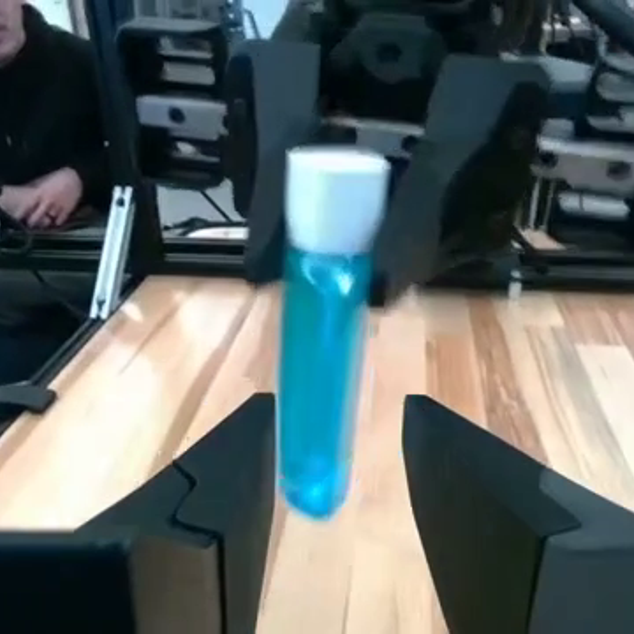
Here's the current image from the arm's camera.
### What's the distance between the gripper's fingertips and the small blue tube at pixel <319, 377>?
The separation between the fingertips and the small blue tube at pixel <319, 377> measures 2.6 cm.

